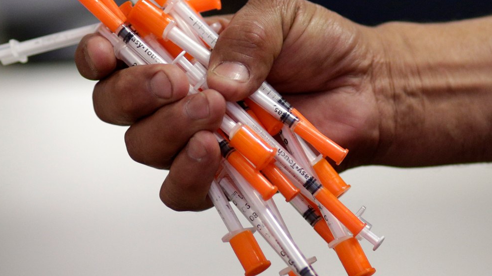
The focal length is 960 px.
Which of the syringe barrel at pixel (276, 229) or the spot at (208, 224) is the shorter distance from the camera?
the syringe barrel at pixel (276, 229)
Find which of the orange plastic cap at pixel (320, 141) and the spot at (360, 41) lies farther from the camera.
the spot at (360, 41)
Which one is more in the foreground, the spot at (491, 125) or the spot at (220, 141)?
the spot at (220, 141)
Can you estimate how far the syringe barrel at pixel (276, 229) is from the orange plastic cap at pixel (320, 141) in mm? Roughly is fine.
39 millimeters
